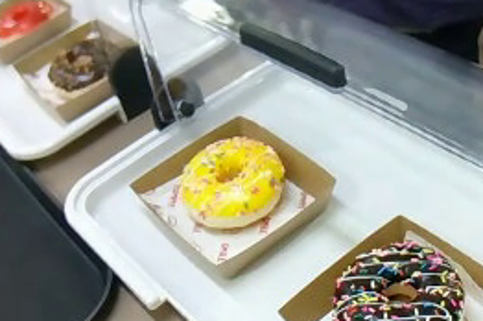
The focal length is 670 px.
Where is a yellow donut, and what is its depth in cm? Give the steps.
Pixel: (233, 183)
Endpoints: (181, 182), (282, 182)
Span in pixels = 282 - 181 = 101 px
True span ≈ 9.0 cm
Depth = focal length * true span / span in pixels = 670 * 9.0 / 101 = 59.7 cm
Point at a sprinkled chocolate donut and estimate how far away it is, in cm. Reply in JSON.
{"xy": [400, 294], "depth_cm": 46.1}
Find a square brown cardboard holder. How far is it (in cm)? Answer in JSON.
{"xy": [306, 174], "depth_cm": 58.2}
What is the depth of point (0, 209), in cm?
62.8
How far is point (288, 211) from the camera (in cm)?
57.3
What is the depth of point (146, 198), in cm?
59.5
